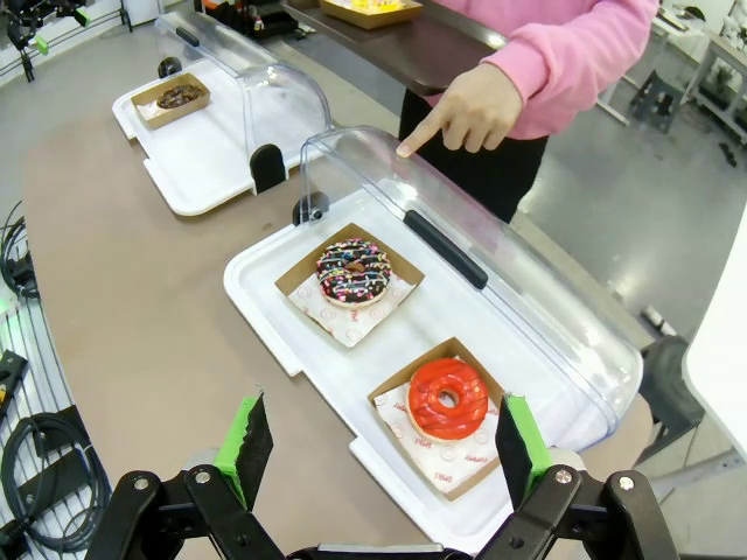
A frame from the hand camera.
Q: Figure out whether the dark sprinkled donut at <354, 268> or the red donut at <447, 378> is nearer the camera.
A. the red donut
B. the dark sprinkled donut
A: A
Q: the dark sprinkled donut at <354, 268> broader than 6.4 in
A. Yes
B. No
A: B
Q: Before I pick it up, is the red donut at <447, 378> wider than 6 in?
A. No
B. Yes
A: A
